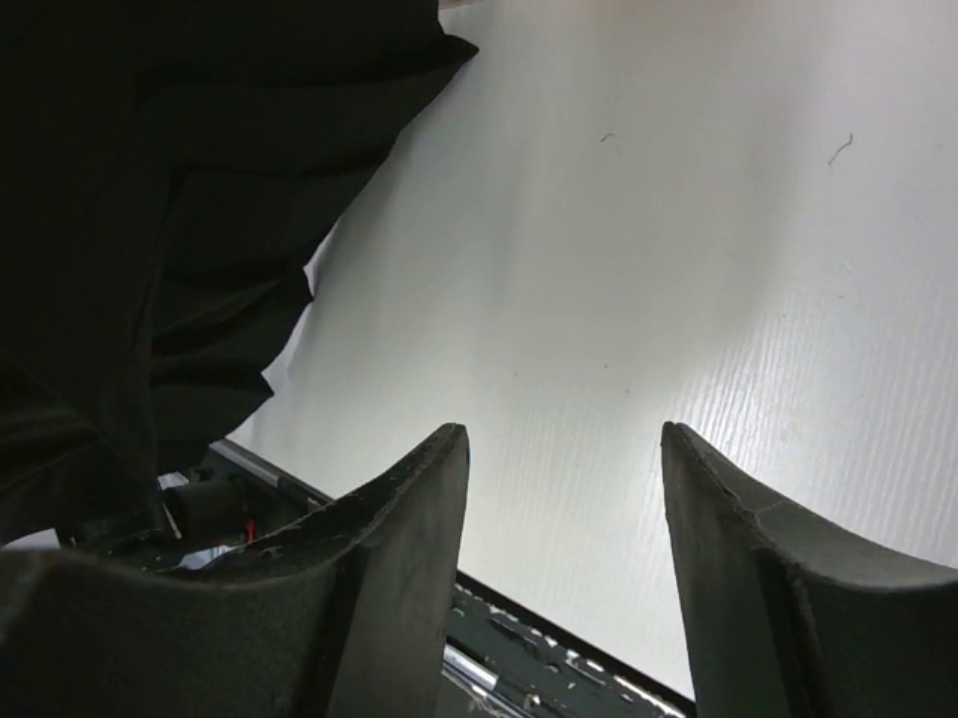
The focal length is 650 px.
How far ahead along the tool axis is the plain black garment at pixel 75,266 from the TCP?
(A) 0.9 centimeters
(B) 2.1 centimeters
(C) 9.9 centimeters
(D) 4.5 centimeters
C
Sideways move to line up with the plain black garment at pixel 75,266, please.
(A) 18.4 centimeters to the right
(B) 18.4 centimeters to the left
B
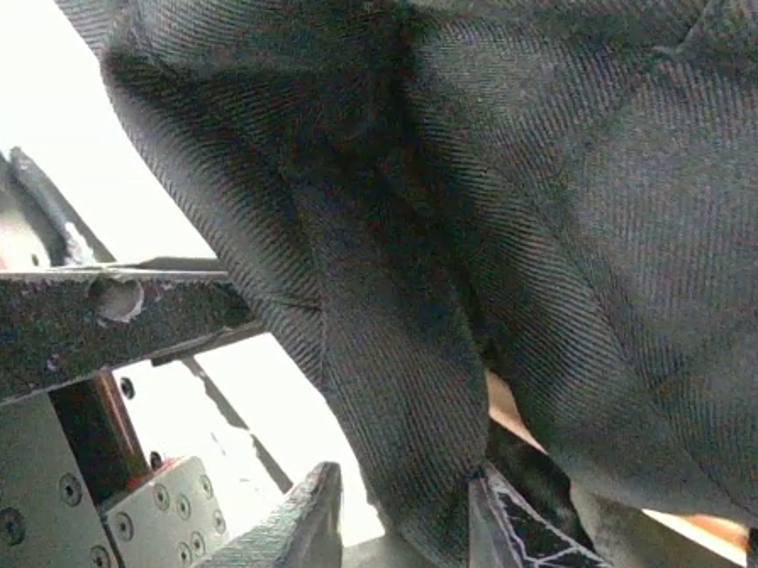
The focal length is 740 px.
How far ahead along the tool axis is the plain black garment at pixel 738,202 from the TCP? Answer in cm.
1.2 centimeters
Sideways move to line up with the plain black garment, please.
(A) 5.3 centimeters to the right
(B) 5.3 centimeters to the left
A
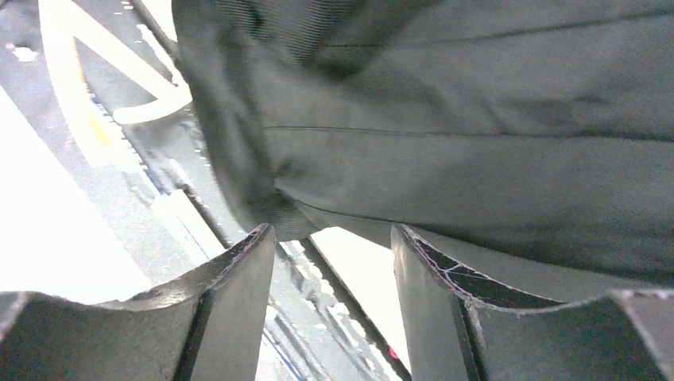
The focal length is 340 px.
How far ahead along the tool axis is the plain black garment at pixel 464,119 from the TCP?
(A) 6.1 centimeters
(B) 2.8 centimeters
A
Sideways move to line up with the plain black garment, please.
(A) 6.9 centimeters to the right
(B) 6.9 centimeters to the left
A
